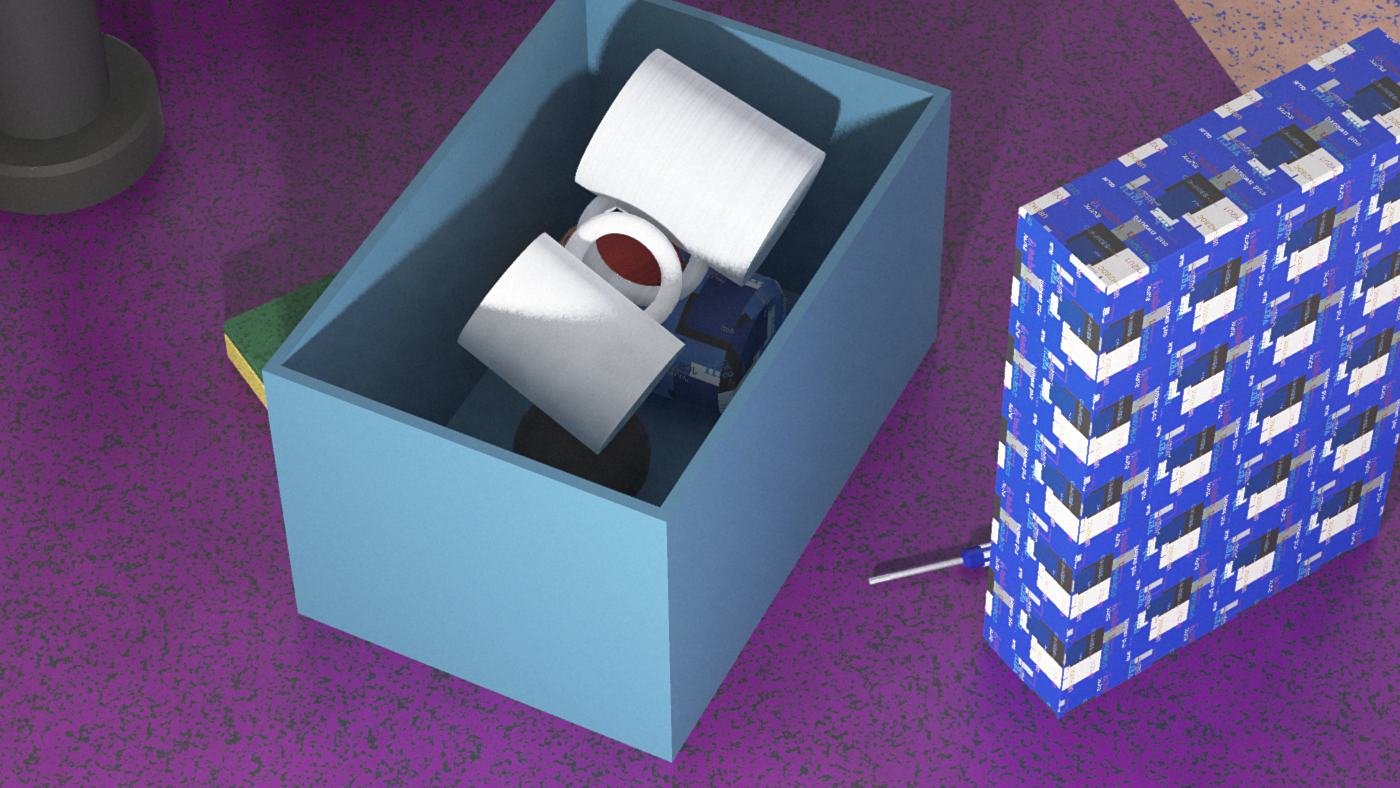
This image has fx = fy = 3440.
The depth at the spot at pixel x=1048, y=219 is 1.41 metres.
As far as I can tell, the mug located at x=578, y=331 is 1.57 metres from the camera.
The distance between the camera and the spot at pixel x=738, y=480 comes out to 1.53 metres.
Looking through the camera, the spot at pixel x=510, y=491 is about 1.49 metres away.
